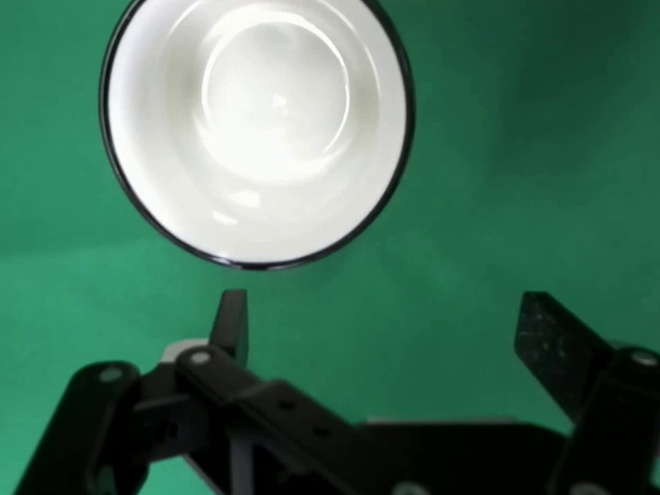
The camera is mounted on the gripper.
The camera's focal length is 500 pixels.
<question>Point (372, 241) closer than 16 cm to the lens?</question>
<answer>No.</answer>
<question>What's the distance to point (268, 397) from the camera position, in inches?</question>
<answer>3.6 in or so.</answer>
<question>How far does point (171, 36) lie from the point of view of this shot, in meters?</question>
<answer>I'd say 0.157 m.</answer>
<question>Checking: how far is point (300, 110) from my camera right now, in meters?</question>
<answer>It's about 0.226 m away.</answer>
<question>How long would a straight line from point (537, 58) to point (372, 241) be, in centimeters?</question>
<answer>approx 11.1 cm</answer>
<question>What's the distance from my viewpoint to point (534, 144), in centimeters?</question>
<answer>The camera is 24.5 cm from point (534, 144).</answer>
